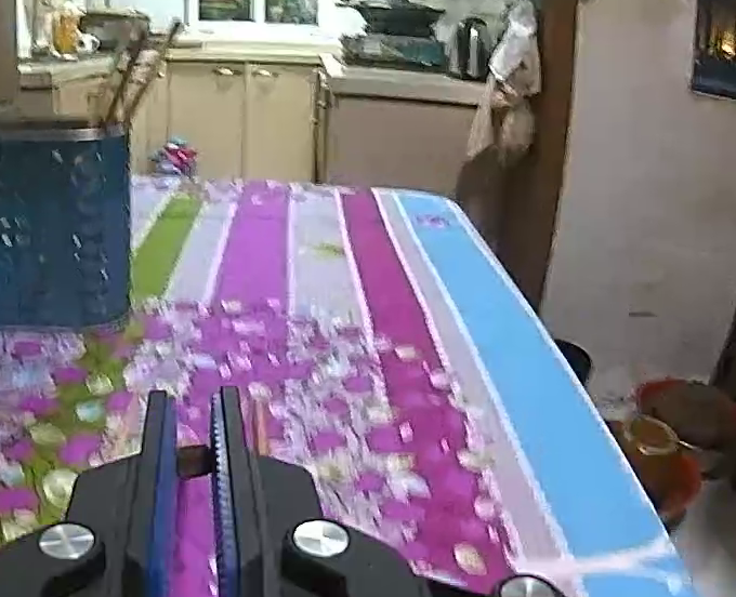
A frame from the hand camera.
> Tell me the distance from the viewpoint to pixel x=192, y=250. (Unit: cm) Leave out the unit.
59.7
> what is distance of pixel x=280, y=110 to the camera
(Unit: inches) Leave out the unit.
126.0
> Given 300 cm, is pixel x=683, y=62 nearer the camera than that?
Yes
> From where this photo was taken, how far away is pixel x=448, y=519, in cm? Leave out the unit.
31.3
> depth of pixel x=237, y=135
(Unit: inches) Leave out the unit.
128.4
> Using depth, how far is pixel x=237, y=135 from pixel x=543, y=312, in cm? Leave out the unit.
207.7
